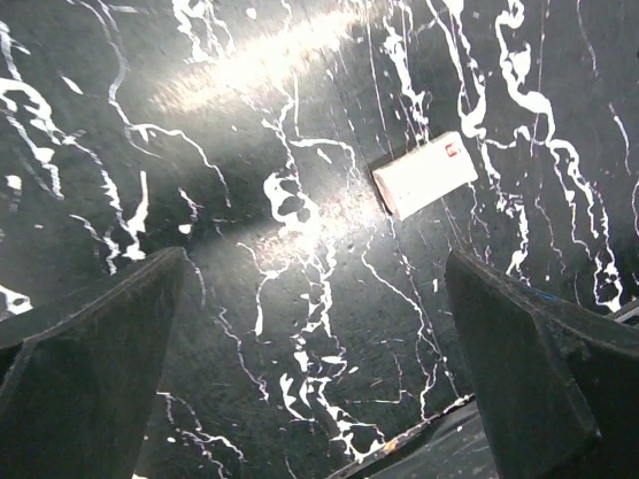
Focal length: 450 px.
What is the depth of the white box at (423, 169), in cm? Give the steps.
Actual size ≈ 3.1 cm
Endpoints: (413, 151), (438, 197)
Apparent size = √((438 - 413)² + (197 - 151)²) = 52 px
Depth = focal length · actual size / apparent size = 450 · 3.1 / 52 = 26.8 cm
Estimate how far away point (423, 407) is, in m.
0.312
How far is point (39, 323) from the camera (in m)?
0.084
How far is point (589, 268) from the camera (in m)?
0.324
